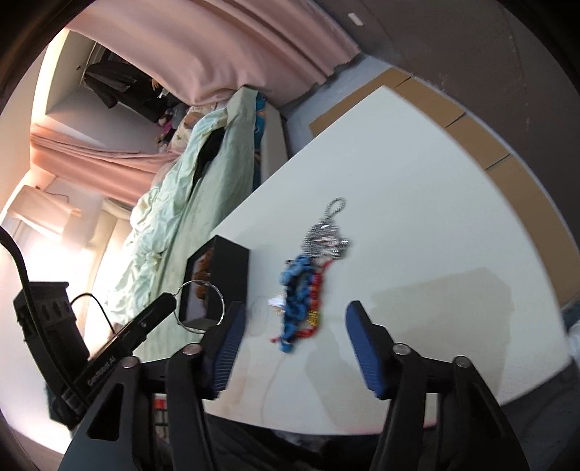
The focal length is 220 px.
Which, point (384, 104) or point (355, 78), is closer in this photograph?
point (384, 104)

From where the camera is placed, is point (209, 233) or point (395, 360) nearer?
point (395, 360)

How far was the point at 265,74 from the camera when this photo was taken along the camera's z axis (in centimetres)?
118.9

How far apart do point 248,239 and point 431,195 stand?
0.27 metres

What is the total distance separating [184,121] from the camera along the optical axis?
1.52 m

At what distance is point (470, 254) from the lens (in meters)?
0.12

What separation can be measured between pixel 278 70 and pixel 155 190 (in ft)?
4.02

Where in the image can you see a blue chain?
(295, 290)

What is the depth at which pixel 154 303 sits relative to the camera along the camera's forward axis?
17.0cm

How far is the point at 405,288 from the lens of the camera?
150mm

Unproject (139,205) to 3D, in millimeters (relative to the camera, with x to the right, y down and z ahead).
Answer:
(-1161, -332, 1384)

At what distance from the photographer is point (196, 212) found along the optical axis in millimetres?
663

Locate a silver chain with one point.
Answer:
(326, 236)

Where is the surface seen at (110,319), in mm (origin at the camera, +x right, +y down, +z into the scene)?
(-1221, 468, 1068)

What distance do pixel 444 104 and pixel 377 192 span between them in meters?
0.85

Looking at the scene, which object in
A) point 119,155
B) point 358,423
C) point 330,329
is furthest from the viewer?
point 119,155

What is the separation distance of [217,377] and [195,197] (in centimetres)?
79.1

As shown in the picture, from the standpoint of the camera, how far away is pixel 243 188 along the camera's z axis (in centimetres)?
66.7

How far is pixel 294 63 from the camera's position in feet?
3.73
